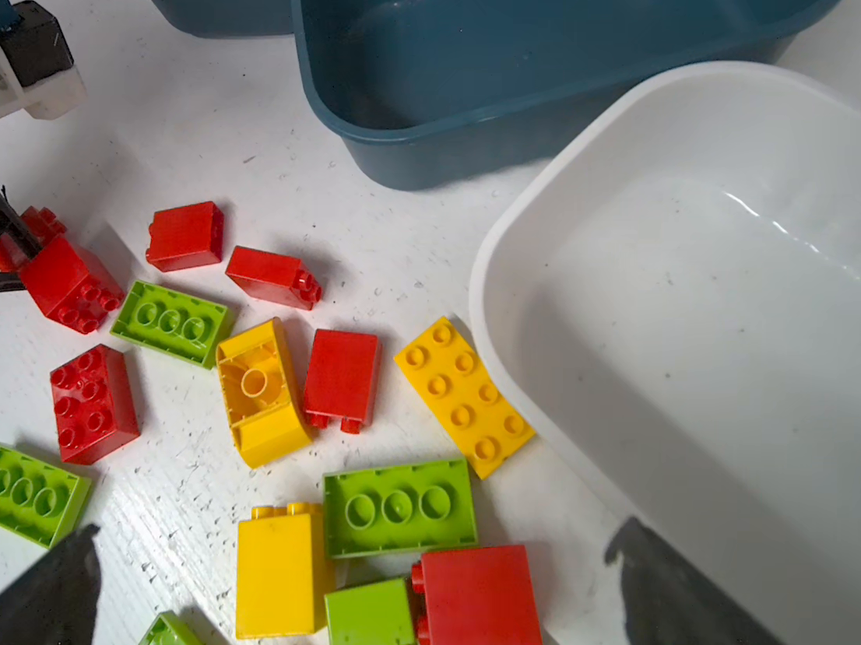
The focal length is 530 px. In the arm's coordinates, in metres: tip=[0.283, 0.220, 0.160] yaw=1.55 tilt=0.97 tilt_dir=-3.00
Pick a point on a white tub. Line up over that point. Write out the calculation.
White tub: pixel (788, 362)
Spot straight below the gripper: (431, 549)
Offset right in the picture ≈ 0.150 m
Offset up in the picture ≈ 0.062 m
Picture right, in the arm's axes = (cos(yaw), sin(yaw)) = (cos(1.55), sin(1.55)) = (0.021, 1.000)
Picture up, in the arm's axes = (-sin(yaw), cos(yaw)) = (-1.000, 0.021)
Move = offset right × picture right + offset up × picture up = 0.150 × (0.021, 1.000) + 0.062 × (-1.000, 0.021) = (-0.059, 0.151) m
Goal = tip + move = (0.283, 0.220) + (-0.059, 0.151) = (0.224, 0.371) m
Length of the move = √((-0.059)² + 0.151²) = 0.162 m
Lined up to begin with (within 0.02 m)? 0.162 ≥ 0.02, so no
